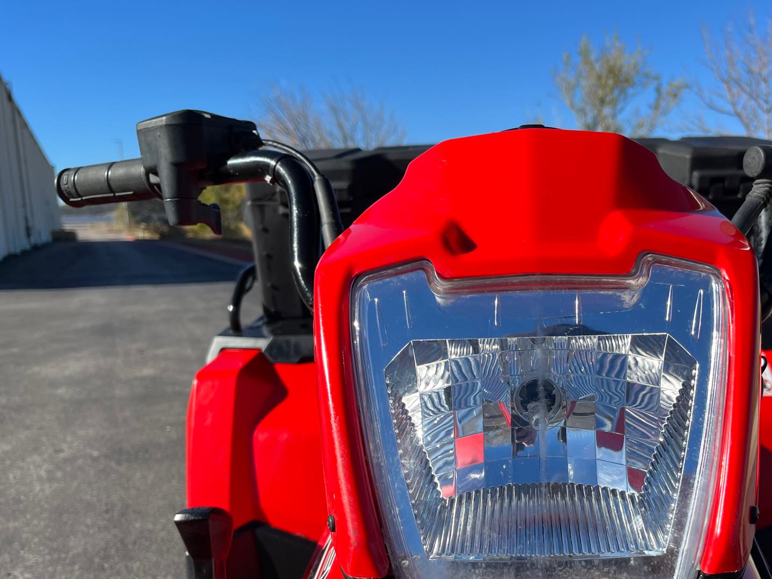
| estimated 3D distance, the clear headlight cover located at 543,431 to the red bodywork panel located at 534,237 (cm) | 11.3 |
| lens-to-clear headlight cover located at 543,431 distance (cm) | 65.7 |
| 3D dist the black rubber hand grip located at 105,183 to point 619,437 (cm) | 51.3 |
